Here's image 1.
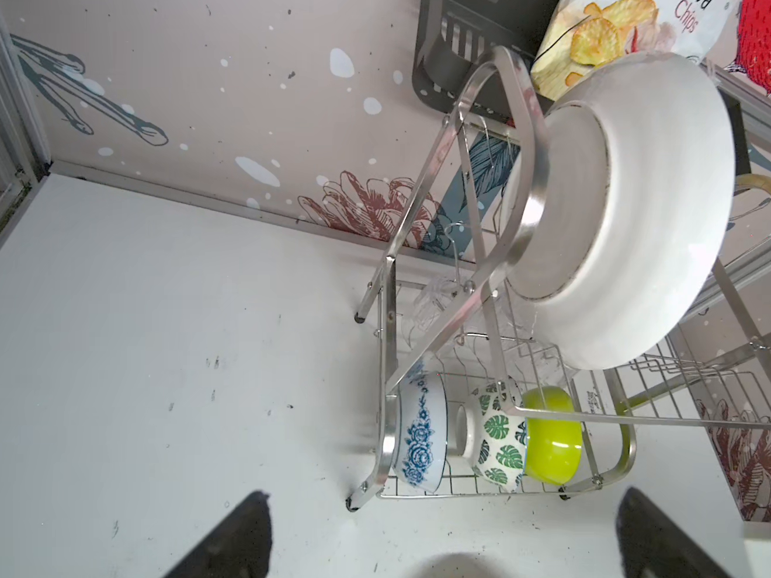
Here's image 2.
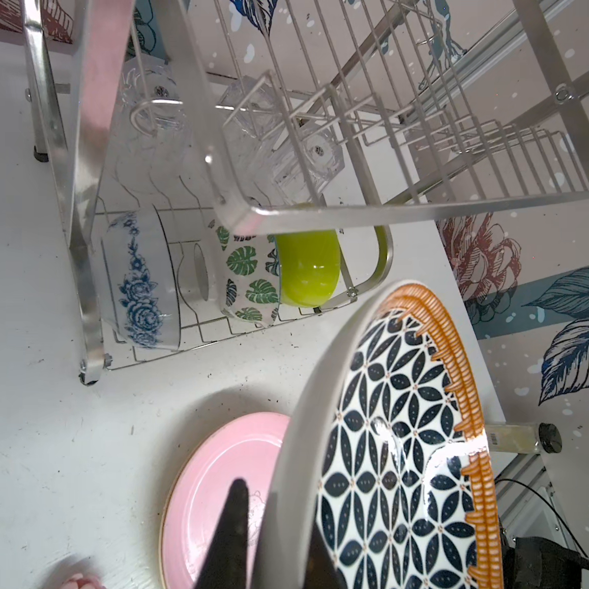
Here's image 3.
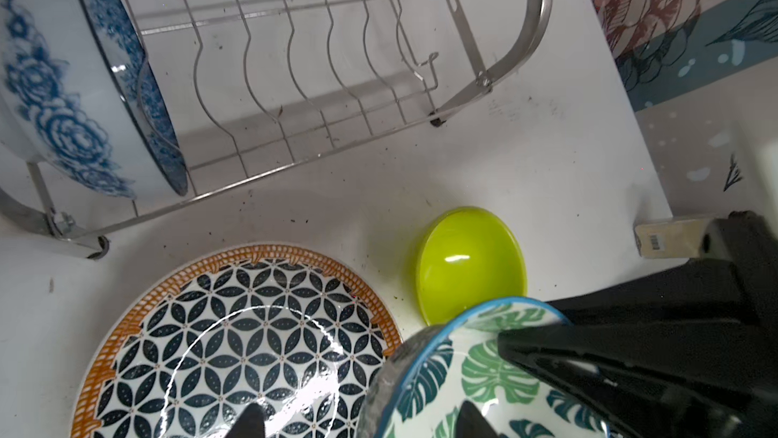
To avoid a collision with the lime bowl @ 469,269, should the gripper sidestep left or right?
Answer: left
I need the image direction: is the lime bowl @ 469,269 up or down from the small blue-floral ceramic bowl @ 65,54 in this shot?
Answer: down
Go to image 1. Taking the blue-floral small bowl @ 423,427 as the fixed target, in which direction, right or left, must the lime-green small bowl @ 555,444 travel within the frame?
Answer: left
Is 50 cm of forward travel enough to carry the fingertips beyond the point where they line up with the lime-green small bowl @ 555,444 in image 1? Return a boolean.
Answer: true
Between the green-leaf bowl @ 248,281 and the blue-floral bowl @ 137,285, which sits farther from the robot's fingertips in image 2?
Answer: the green-leaf bowl
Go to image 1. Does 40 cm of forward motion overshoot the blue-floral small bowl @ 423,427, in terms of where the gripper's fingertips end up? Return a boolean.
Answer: true
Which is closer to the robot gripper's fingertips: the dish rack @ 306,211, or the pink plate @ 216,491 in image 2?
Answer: the dish rack
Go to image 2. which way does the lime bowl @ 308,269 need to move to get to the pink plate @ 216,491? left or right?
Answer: left
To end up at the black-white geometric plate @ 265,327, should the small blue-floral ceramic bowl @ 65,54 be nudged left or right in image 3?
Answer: right
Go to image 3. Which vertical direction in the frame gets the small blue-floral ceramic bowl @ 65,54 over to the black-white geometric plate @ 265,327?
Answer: down
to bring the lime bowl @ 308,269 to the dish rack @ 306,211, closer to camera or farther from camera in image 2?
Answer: closer
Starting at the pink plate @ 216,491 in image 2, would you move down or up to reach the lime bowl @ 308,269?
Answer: up
